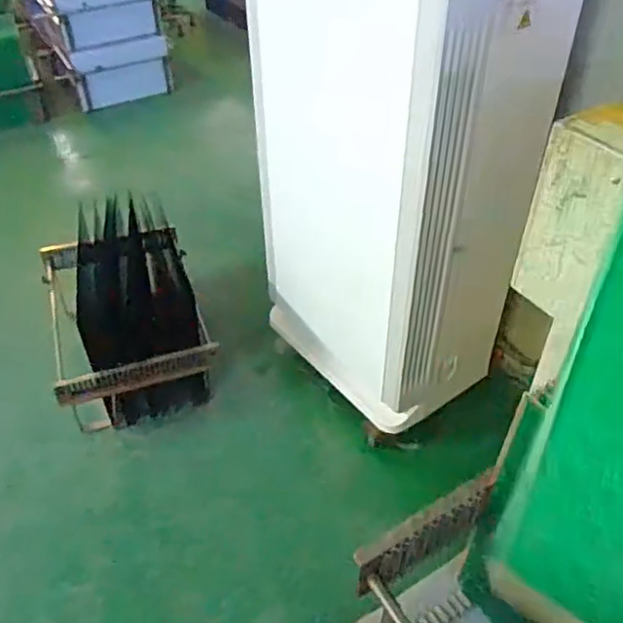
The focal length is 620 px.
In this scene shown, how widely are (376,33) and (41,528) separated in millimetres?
1488

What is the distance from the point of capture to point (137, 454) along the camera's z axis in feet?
5.985

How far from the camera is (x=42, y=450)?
5.736 ft

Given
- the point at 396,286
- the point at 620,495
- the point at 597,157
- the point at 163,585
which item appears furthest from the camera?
the point at 163,585

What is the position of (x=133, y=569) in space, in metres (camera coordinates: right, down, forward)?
(-0.438, 0.638, 1.540)

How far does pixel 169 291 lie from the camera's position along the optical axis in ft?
6.134

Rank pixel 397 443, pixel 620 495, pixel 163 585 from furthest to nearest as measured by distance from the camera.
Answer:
pixel 397 443, pixel 163 585, pixel 620 495

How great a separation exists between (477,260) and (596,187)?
0.872 meters

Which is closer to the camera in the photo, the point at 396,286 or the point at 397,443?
the point at 396,286

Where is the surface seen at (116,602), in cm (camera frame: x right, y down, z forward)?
(-46.7, 69.6, 149.4)

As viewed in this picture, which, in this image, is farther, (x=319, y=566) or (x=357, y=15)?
(x=319, y=566)

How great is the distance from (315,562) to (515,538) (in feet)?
3.835

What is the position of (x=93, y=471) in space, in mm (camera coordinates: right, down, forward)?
(-617, 454, 1770)

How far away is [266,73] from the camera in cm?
143.4

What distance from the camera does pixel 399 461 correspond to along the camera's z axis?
1683 millimetres

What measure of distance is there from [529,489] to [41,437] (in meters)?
1.565

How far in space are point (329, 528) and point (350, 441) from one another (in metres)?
0.240

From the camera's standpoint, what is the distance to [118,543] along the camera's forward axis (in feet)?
5.271

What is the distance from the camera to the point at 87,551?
1604 mm

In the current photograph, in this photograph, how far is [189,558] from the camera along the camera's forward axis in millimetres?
1541

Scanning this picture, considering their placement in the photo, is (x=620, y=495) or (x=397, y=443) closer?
(x=620, y=495)

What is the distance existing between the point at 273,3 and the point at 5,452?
1371 mm

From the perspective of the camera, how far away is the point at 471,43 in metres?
1.020
